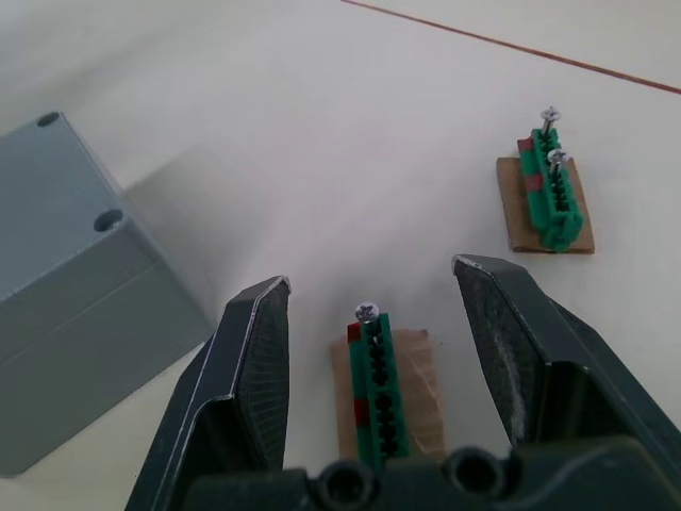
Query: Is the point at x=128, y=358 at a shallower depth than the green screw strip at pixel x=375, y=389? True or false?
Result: False.
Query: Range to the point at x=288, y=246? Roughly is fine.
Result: About 152 mm.
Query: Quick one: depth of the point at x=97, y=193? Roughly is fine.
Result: About 105 mm.
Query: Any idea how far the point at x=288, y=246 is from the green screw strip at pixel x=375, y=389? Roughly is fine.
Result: About 78 mm.
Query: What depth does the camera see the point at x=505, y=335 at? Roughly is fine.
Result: About 76 mm.
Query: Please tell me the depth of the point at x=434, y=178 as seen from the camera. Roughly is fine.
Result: About 165 mm.
